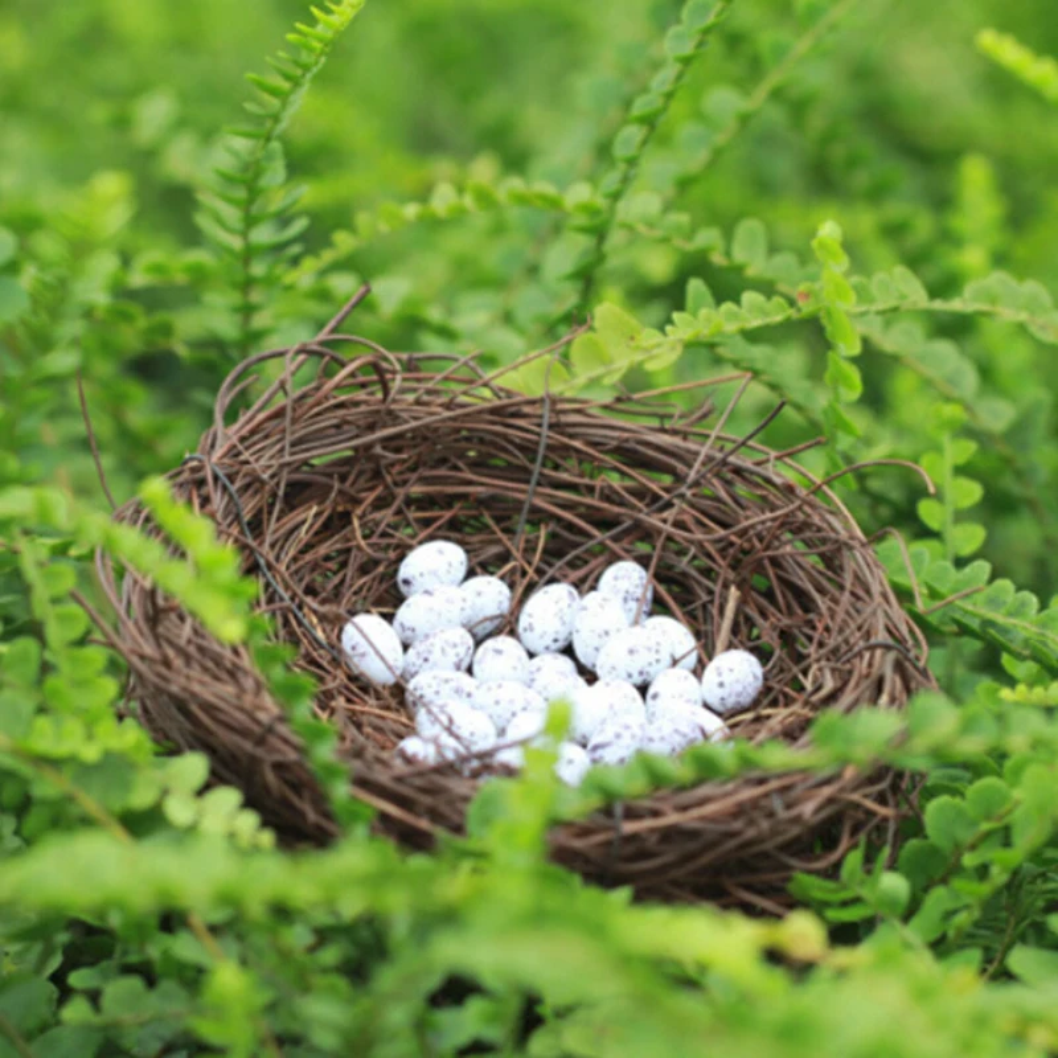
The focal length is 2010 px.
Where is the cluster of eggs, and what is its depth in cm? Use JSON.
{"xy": [544, 668], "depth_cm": 53.7}
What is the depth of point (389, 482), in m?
0.55
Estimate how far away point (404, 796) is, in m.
0.43
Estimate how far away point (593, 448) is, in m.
0.55
